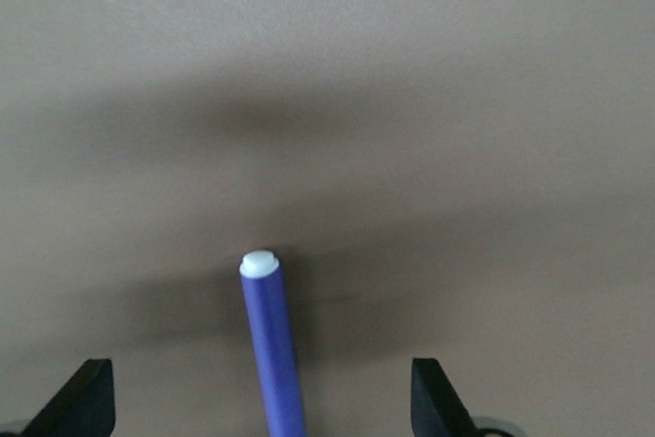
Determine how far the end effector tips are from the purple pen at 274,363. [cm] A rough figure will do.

4

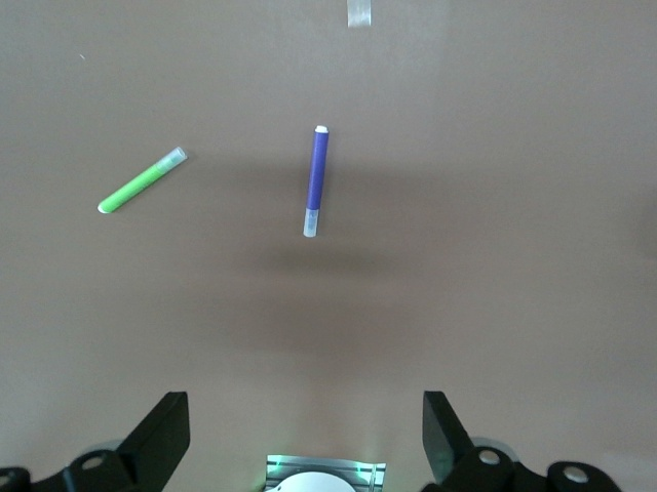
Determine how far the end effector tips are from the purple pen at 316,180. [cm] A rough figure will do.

33

